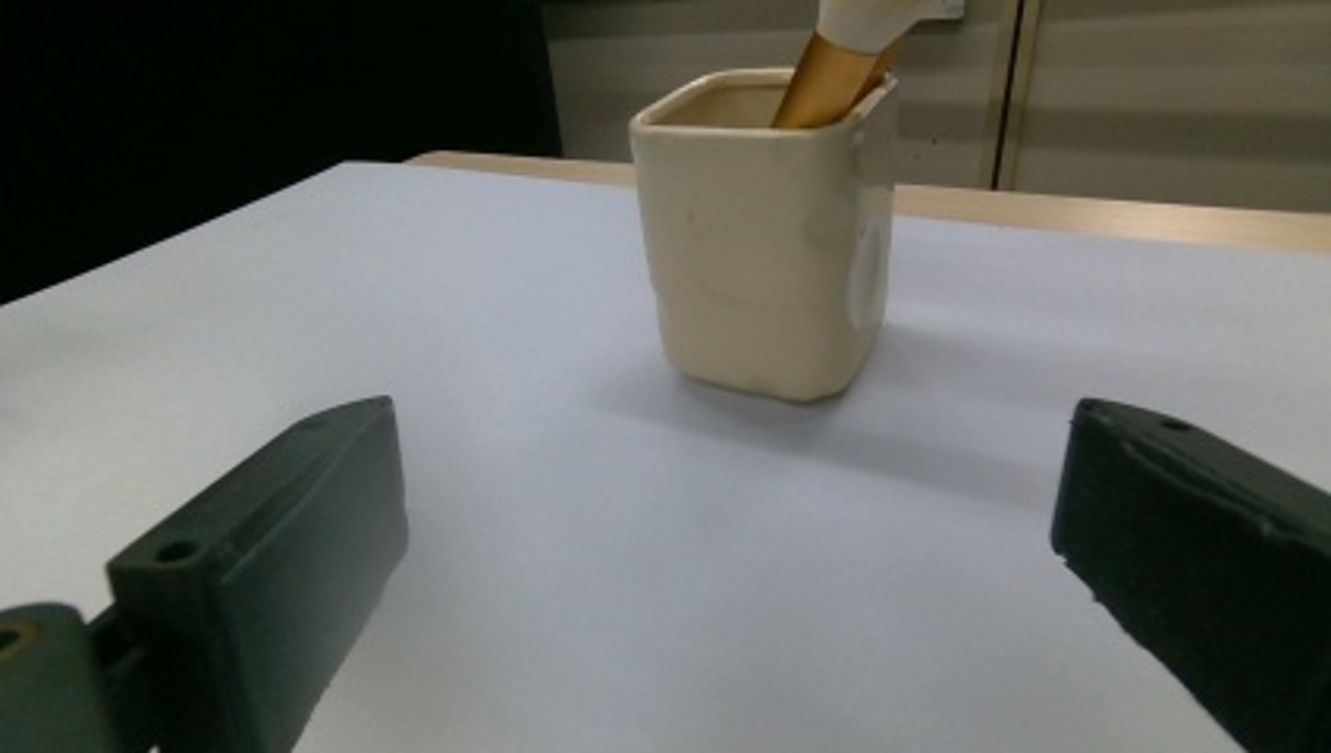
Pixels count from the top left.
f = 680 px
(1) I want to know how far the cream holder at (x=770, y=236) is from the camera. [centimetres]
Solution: 22.7 centimetres.
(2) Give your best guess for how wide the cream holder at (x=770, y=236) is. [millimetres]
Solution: 94 millimetres.
